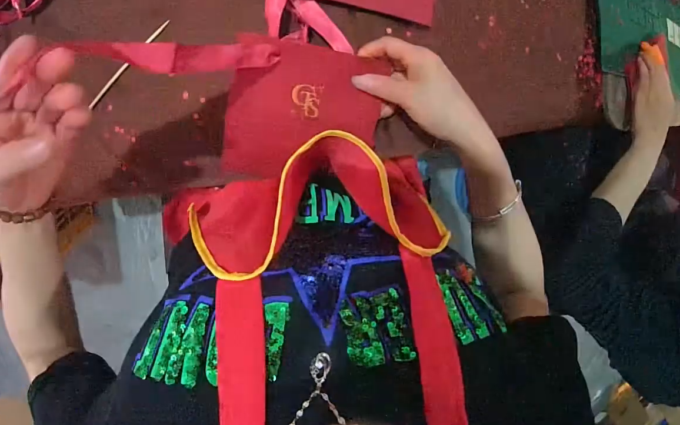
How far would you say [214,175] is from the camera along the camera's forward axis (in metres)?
0.337

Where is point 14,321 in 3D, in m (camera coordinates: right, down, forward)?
(-0.282, 0.106, 0.215)

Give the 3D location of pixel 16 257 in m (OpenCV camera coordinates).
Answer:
(-0.252, 0.040, 0.200)

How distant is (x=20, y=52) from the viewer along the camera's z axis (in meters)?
0.107

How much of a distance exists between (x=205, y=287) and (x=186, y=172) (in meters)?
0.179

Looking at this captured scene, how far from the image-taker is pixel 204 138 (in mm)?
324

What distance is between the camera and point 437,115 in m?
0.286

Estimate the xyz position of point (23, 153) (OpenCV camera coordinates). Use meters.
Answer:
(-0.173, -0.032, 0.142)

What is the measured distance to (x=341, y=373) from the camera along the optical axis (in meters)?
0.168

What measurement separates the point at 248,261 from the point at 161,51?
0.141 metres

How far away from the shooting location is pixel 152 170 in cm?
32.8

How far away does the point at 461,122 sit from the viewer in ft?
0.932

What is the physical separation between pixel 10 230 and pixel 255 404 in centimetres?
22.7

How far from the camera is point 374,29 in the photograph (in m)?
0.321

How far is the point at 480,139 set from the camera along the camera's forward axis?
0.941 ft
